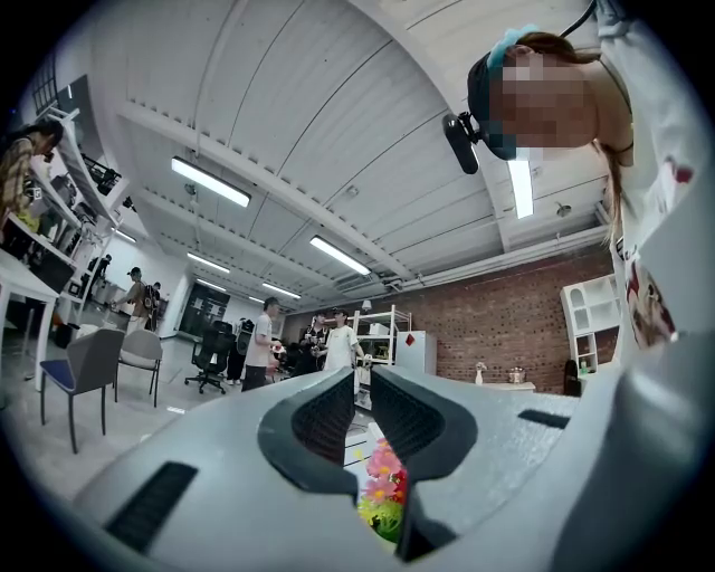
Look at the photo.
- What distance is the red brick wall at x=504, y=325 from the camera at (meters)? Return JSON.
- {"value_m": 2.160}
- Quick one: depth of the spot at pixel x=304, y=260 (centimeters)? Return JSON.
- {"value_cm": 390.0}
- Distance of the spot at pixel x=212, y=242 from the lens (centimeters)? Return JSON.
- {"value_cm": 345.4}
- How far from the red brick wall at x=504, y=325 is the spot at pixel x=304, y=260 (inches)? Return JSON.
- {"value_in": 164.6}
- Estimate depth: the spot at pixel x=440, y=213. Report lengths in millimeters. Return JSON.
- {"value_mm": 2148}
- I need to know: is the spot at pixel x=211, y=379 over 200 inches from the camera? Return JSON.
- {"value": false}
